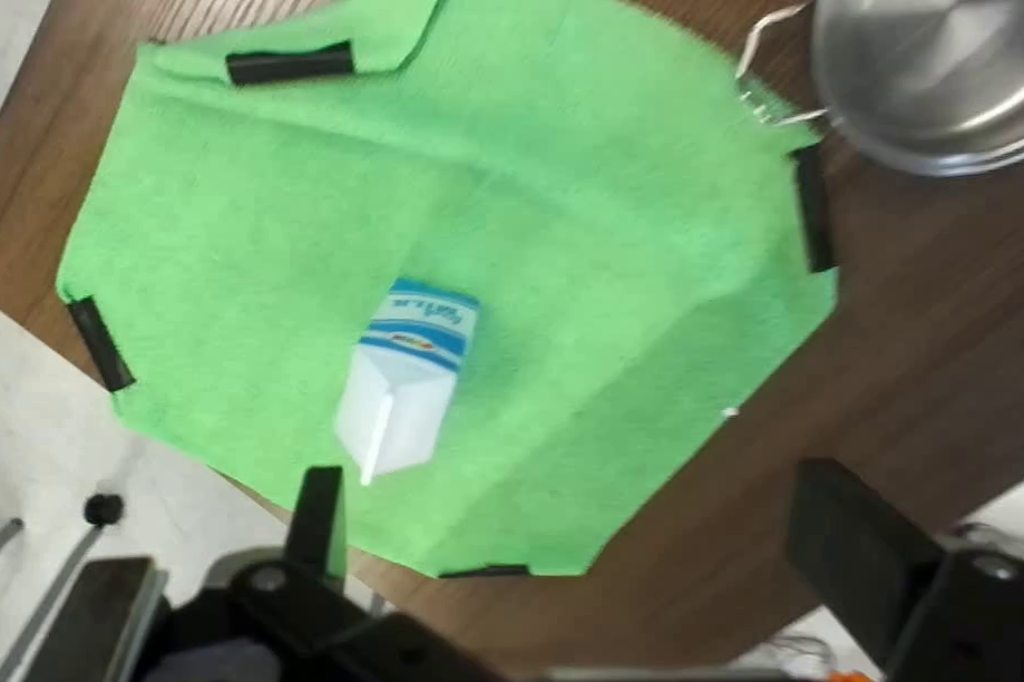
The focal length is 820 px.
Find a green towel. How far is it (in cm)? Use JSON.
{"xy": [538, 168], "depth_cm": 30.8}
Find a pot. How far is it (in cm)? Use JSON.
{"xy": [959, 81], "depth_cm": 28.5}
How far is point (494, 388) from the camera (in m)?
0.373
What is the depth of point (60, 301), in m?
0.396
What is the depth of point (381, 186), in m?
0.341
